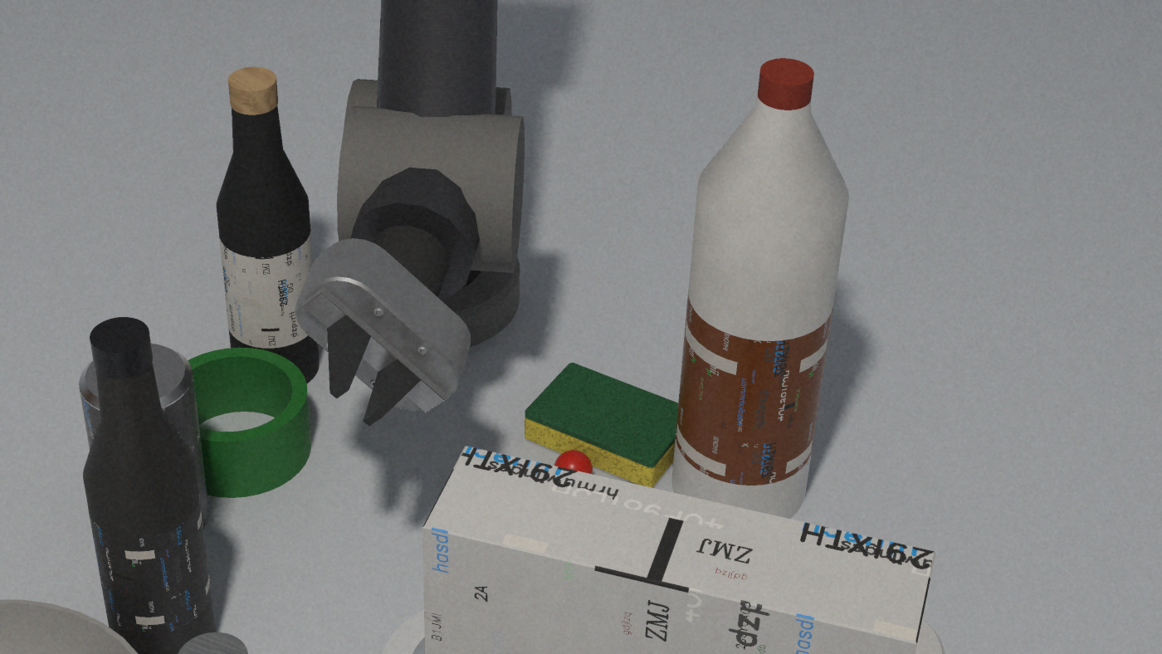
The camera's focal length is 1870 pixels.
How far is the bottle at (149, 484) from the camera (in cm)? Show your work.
True size ~ 5.9 cm
Edges: (85, 493), (197, 479)
Apparent size = sqrt((197 - 85)**2 + (493 - 479)**2) = 113 px
Distance from the camera = focal length * true size / apparent size = 1870 * 5.9 / 113 = 97.6 cm
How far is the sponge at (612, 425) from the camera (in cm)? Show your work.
True size ~ 10.0 cm
Edges: (538, 397), (674, 449)
Apparent size = sqrt((674 - 538)**2 + (449 - 397)**2) = 146 px
Distance from the camera = focal length * true size / apparent size = 1870 * 10.0 / 146 = 128.1 cm
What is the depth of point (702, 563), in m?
0.743
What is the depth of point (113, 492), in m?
0.992
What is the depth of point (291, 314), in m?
1.250
